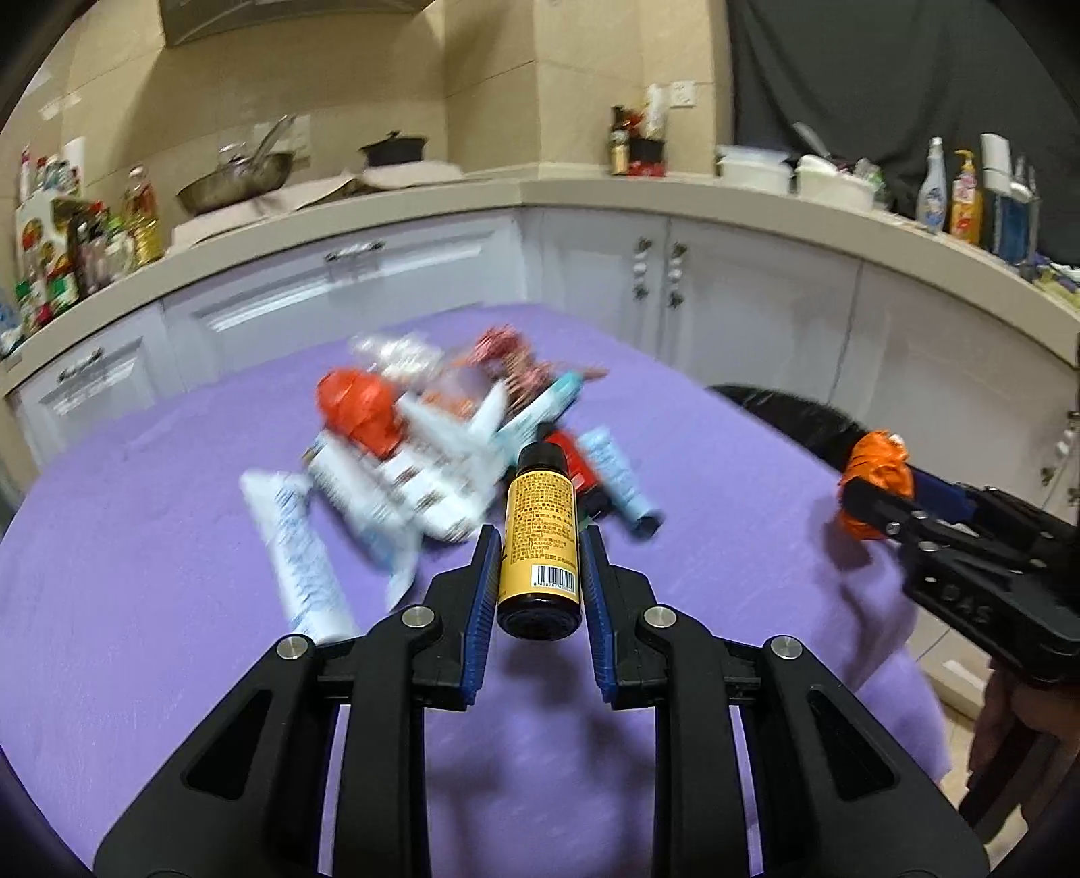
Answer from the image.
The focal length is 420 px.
Input: Say the depth of the yellow-labelled bottle at (538, 583). (in mm)
Output: 103 mm
Input: gripper aperture needed for the yellow-labelled bottle at (538, 583) in mm?
Output: 21 mm
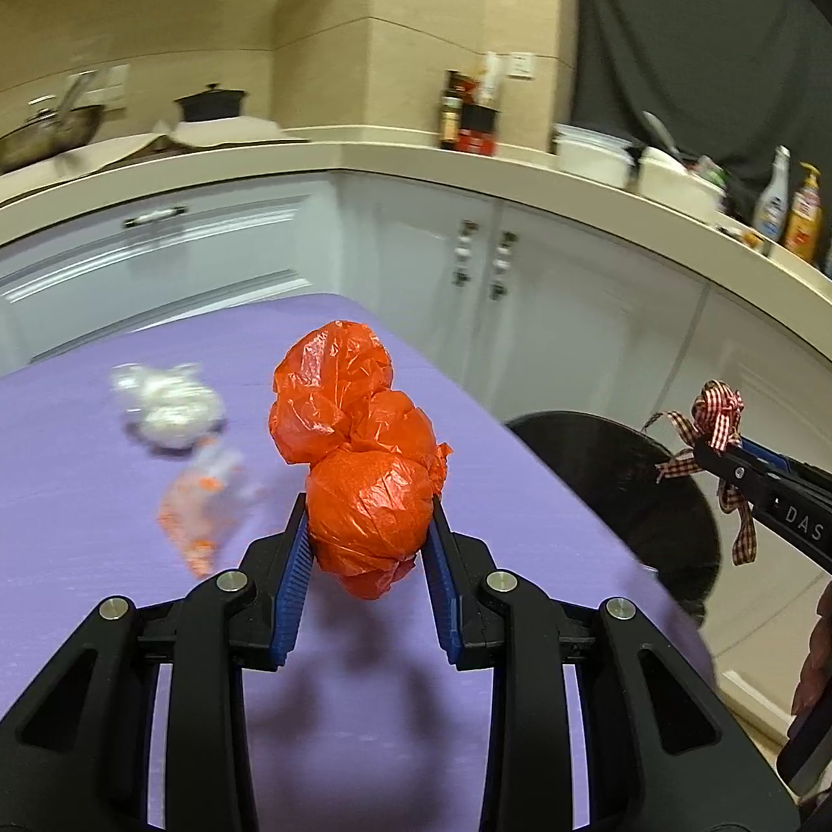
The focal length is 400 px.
Input: Say the depth of the orange plastic bag at (376, 461). (in mm)
Output: 110 mm
Input: gripper aperture needed for the orange plastic bag at (376, 461) in mm?
Output: 42 mm
